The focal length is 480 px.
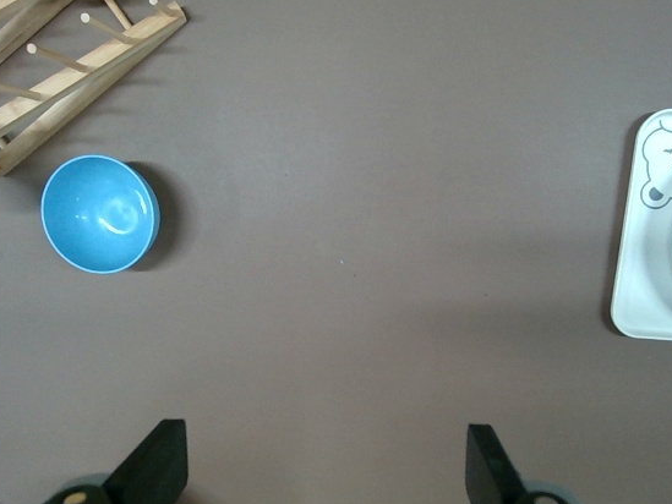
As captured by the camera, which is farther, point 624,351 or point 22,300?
point 22,300

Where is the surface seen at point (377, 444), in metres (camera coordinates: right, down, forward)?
(0.054, 0.250, 0.603)

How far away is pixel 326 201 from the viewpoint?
1.890ft

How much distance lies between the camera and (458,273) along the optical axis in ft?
1.87

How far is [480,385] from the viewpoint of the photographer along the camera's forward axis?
0.58 metres

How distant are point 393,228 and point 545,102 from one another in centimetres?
22.6

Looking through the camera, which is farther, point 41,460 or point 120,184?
point 41,460

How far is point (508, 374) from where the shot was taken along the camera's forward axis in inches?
22.72

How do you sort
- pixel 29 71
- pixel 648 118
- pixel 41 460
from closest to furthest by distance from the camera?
pixel 648 118 → pixel 29 71 → pixel 41 460

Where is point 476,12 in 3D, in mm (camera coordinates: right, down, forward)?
(159, -271, 536)

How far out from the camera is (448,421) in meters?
0.59

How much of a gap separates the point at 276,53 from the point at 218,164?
0.15 metres

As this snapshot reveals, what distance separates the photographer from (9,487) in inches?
26.03

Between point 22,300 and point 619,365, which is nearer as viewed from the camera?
point 619,365

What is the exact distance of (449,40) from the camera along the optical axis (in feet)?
1.78

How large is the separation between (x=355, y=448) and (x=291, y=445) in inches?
3.29

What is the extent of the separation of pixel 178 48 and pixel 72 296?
0.34 metres

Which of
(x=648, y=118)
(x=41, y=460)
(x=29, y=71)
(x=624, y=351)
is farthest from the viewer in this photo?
(x=41, y=460)

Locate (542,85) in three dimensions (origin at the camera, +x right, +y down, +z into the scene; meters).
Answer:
(0.237, -0.191, 0.537)

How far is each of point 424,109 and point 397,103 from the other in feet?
0.10

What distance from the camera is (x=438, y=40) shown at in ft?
1.78

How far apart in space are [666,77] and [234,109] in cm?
49.8

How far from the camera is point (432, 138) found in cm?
55.6
